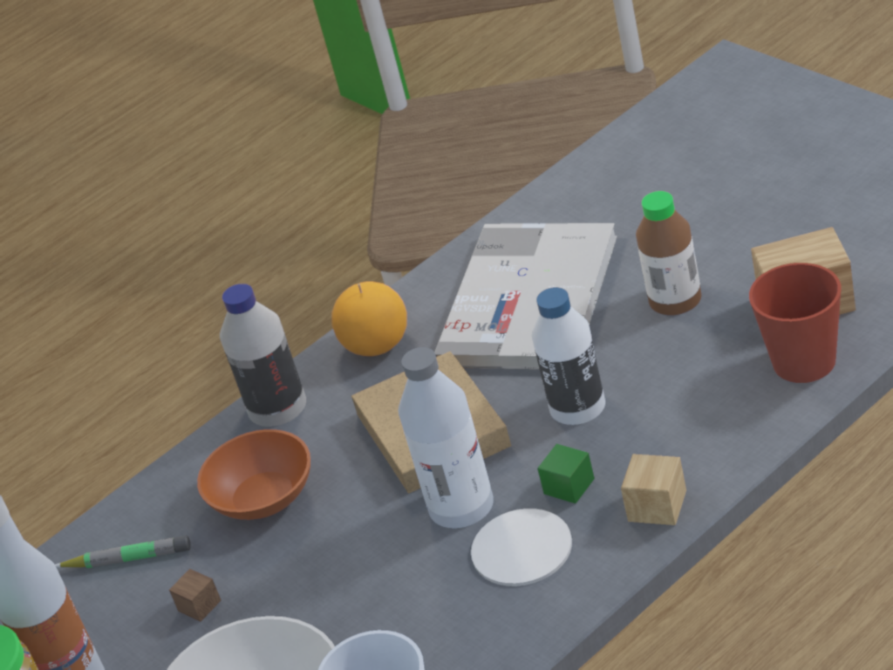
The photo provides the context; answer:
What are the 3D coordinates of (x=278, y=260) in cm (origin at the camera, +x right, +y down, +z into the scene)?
(-31.1, -13.8, 385.8)

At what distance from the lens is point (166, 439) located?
353.3 centimetres

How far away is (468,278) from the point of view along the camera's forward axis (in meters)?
2.135

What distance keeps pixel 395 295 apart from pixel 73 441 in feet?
5.347

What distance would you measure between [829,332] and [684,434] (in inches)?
6.37

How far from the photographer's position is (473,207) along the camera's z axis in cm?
306.4

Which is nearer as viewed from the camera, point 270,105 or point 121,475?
point 121,475

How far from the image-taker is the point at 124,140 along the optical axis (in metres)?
4.295

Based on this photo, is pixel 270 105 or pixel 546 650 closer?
pixel 546 650

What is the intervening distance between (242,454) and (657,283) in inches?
17.14

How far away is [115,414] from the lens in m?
3.612

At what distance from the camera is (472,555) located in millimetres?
1851

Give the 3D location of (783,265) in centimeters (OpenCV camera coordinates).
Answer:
(31.4, -6.5, 193.5)

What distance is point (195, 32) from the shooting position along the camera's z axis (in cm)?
457.2

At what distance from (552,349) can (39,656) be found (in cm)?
53.1

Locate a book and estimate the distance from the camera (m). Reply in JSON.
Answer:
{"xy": [514, 285], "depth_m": 2.110}

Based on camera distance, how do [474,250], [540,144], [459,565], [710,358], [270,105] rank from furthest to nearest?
1. [270,105]
2. [540,144]
3. [474,250]
4. [710,358]
5. [459,565]

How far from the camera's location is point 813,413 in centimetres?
190.2

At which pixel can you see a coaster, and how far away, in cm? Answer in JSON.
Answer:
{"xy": [521, 547], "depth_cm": 184.5}
